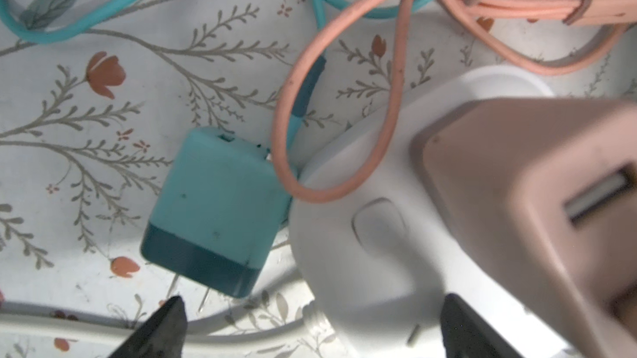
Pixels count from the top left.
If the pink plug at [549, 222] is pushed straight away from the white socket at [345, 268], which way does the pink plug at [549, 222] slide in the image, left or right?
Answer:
right
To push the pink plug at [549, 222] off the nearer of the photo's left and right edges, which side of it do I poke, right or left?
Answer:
left
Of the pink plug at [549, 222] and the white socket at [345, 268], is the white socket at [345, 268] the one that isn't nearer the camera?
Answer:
yes
